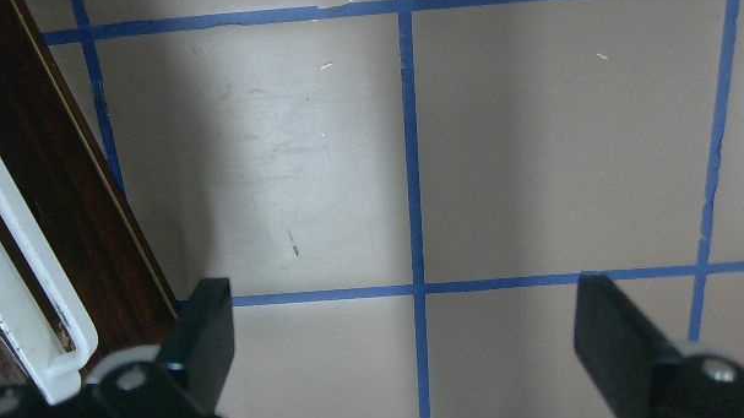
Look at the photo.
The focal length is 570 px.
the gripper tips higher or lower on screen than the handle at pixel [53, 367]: higher
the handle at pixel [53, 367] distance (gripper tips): 0.254 metres
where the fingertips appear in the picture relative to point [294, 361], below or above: above
